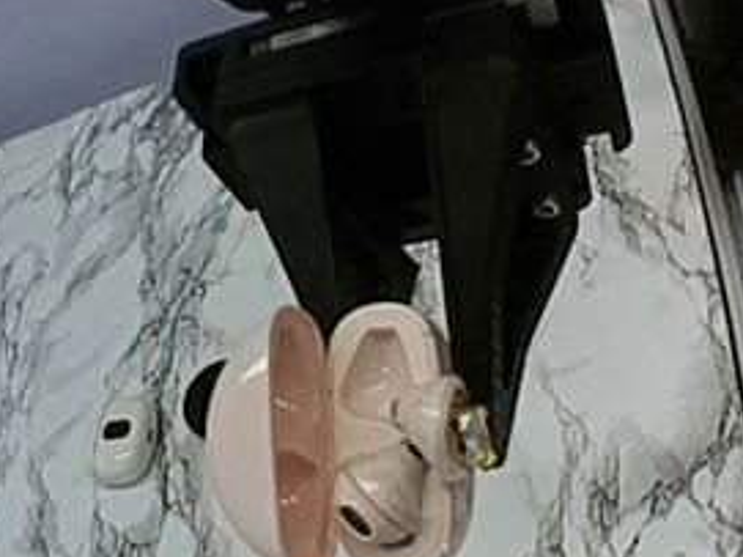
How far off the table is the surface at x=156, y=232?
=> ~0.0 cm
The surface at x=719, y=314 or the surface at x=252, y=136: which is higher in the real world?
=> the surface at x=252, y=136
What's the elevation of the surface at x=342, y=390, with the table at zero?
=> ~25.7 cm
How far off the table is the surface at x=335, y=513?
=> ~25.2 cm
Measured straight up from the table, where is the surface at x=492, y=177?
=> ~25.9 cm
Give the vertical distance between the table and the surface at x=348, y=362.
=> ~25.8 cm
